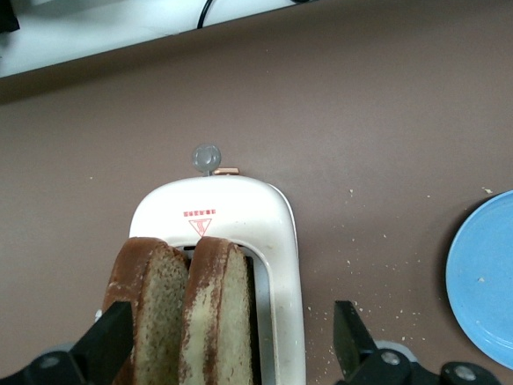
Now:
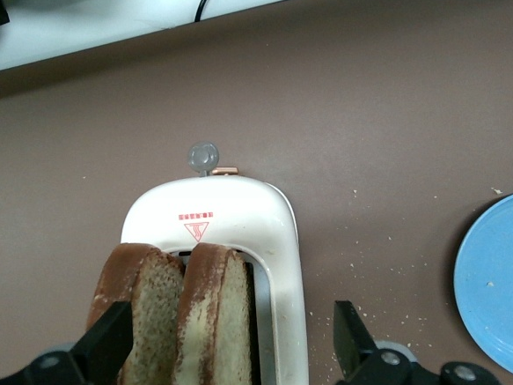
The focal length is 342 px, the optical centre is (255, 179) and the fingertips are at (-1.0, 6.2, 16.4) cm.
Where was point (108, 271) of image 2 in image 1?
[121, 261]
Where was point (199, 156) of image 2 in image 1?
[202, 157]
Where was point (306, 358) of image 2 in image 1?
[304, 350]
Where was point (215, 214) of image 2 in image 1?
[217, 211]
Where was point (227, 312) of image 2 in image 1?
[229, 299]
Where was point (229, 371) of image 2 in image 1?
[231, 353]
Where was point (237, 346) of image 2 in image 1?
[238, 333]
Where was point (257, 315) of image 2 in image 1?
[257, 307]
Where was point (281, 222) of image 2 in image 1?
[279, 219]
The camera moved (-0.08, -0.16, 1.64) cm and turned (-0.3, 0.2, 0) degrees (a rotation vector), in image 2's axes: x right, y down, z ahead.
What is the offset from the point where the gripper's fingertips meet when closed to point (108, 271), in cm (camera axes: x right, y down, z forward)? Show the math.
Match in image 1: (121, 261)
Lens distortion: small
Corrected for the turn = (121, 261) rotated by (0.3, -0.2, 0) degrees = (120, 259)
Disparity in x = 120 − 108 = 12 px
Pixels from centre = 120 − 255 = -135 px
Depth = (focal length × move right − pixels from centre × move ahead) ÷ disparity = (342 × (-0.08) − (-135) × 1.64) ÷ 12 = (-27.36 − (-221.4)) ÷ 12 = 194.04 ÷ 12 = 16.2 cm
Right of the camera = (x − centre x) × depth ÷ focal length = (108 − 255) × 16.2 ÷ 342 = -7.0 cm
Down from the camera = (y − centre y) × depth ÷ focal length = (271 − 179) × 16.2 ÷ 342 = 4.4 cm
From the fingertips = (right, down, depth) − fingertips = (-7.0, 4.4, 16.2) − (-1.0, 6.2, 16.4) = (-6.0, -1.8, -0.2) cm
Between the fingers? no
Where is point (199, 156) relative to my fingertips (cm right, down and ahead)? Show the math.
Match in image 1: (202, 157)
Lens distortion: small
Corrected for the turn = (202, 157) rotated by (0.3, -0.2, 0) degrees = (201, 155)
Disparity in x = 201 − 199 = 2 px, too small to triangulate
Depth ≈ 25.4 cm
Right of the camera = (x − centre x) × depth ÷ focal length = (199 − 255) × 25.4 ÷ 342 = -4.2 cm
Down from the camera = (y − centre y) × depth ÷ focal length = (156 − 179) × 25.4 ÷ 342 = -1.7 cm
From the fingertips = (right, down, depth) − fingertips = (-4.2, -1.7, 25.4) − (-1.0, 6.2, 16.4) = (-3.2, -7.9, 9.0) cm
Between the fingers? no
